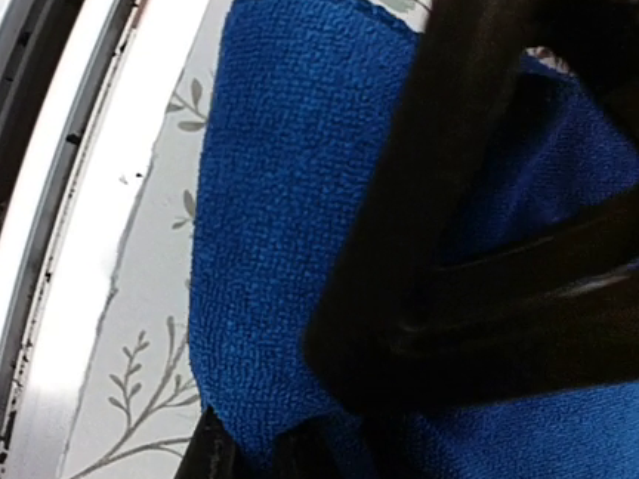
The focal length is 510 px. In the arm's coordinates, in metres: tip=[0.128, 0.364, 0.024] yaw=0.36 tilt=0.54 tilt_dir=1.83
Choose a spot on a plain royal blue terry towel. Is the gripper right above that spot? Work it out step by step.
Plain royal blue terry towel: at (315, 59)
Spot straight below the gripper: (257, 424)
Error right in the image ≈ 0.011 m
Error up in the image ≈ 0.070 m
Image right, in the arm's axes = (cos(yaw), sin(yaw)) = (cos(0.36), sin(0.36)) = (0.936, 0.352)
Image up, in the arm's axes = (-sin(yaw), cos(yaw)) = (-0.352, 0.936)
Move = error right * image right + error up * image up = 0.011 * (0.936, 0.352) + 0.070 * (-0.352, 0.936) = (-0.014, 0.069) m
Target = tip + move = (0.128, 0.364) + (-0.014, 0.069) = (0.114, 0.433) m
Length of the move = sqrt((-0.014)^2 + 0.069^2) = 0.070 m
Lined up (within 0.02 m)? 0.070 >= 0.02, so no
